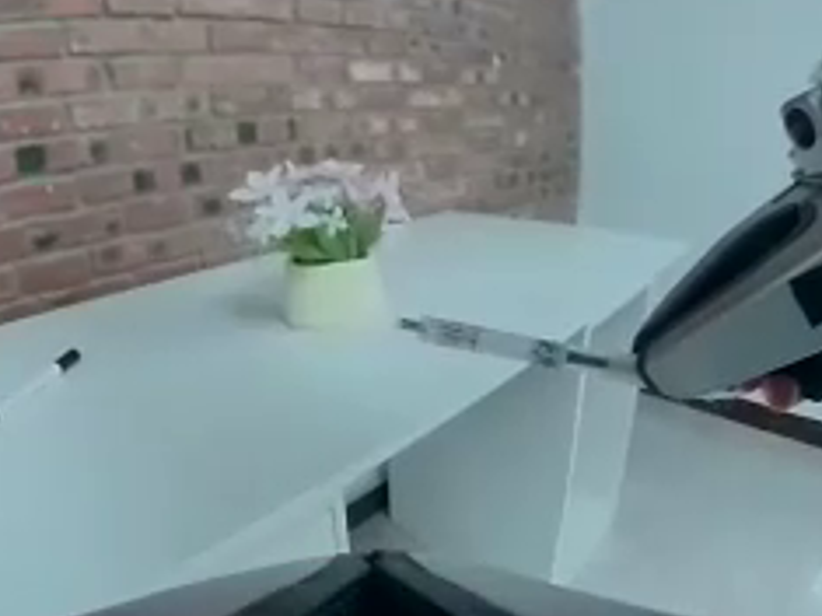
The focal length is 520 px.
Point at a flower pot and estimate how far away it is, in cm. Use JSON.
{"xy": [330, 299], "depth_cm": 64.5}
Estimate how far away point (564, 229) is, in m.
1.190
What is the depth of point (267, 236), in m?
0.587
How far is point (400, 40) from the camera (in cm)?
120.5
